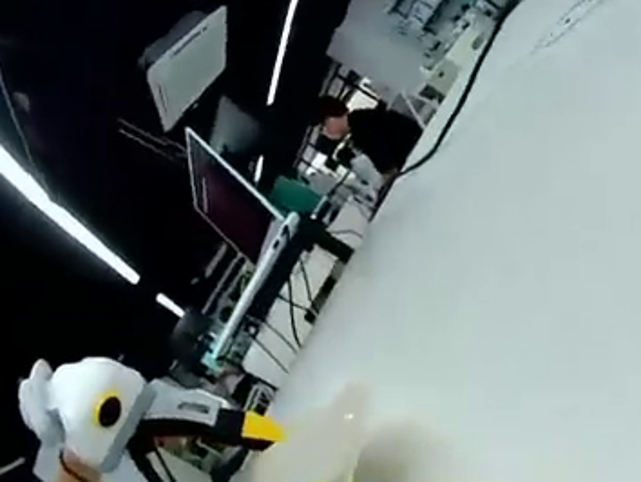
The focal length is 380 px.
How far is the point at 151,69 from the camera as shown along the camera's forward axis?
8.338 ft

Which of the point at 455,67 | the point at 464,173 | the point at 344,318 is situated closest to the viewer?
the point at 464,173

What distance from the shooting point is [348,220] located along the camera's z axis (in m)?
2.25

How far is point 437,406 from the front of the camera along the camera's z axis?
0.451 ft

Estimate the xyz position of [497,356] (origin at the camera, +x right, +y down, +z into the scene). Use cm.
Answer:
(6.4, 4.0, 12.3)

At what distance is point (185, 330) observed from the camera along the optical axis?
3976 mm

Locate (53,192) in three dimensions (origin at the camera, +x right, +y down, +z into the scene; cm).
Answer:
(-216.8, -50.9, 256.8)

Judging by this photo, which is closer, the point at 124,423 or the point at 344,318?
the point at 124,423

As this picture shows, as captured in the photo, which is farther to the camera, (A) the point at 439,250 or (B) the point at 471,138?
(B) the point at 471,138

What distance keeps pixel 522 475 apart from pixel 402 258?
0.26 meters

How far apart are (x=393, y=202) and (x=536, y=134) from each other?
1.291 ft

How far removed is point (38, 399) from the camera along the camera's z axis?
0.19 meters

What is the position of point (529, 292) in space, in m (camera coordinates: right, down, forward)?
(0.078, 0.017, 0.127)

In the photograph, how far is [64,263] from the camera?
10.431 feet

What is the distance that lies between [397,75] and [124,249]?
433.5 cm

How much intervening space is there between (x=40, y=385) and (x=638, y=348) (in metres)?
0.31

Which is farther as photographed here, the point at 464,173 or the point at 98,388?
the point at 464,173

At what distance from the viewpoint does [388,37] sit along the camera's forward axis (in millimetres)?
4866

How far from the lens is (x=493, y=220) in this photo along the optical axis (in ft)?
0.65

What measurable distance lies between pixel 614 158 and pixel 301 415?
0.32 meters

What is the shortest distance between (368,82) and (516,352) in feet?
19.56

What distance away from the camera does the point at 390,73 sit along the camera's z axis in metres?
5.24

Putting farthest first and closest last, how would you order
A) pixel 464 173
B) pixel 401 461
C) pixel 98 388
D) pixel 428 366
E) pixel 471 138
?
pixel 471 138, pixel 464 173, pixel 98 388, pixel 428 366, pixel 401 461
